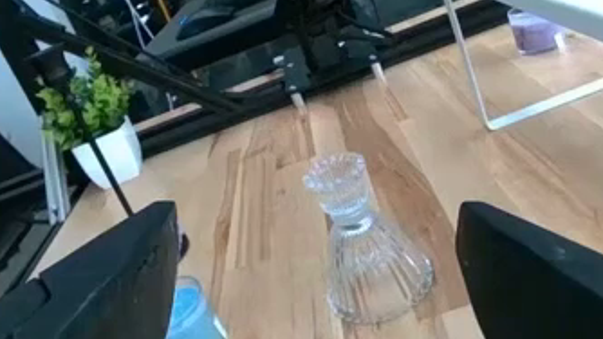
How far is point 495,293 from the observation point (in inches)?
3.76

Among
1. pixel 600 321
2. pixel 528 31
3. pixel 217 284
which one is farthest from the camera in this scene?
pixel 528 31

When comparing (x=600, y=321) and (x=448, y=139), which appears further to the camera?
(x=448, y=139)

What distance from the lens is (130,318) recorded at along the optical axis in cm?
8.0

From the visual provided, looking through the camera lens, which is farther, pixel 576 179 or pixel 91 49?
pixel 91 49

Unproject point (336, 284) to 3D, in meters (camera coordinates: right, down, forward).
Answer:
(0.022, 0.074, 0.391)

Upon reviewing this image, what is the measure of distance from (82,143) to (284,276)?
391mm

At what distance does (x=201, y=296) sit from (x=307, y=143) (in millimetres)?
283

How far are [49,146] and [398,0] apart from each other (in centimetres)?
70.9

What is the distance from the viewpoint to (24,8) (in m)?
0.71

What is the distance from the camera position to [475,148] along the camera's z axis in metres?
0.50

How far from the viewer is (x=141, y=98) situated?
847mm

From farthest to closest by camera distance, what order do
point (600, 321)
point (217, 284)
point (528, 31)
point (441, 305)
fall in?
point (528, 31)
point (217, 284)
point (441, 305)
point (600, 321)

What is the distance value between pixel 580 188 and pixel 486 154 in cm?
9.4

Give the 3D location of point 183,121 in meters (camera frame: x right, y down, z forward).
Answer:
(-0.165, -0.067, 0.809)

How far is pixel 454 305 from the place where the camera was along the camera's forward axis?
13.89 inches

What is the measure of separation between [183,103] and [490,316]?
2.595 feet

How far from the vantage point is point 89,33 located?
0.76m

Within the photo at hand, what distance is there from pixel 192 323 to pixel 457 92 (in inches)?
14.61

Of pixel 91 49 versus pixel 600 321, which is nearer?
pixel 600 321

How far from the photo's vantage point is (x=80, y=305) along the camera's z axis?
2.63 inches

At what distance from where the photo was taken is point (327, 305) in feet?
1.29

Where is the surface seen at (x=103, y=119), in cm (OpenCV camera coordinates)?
(-24.4, -6.2, 70.9)
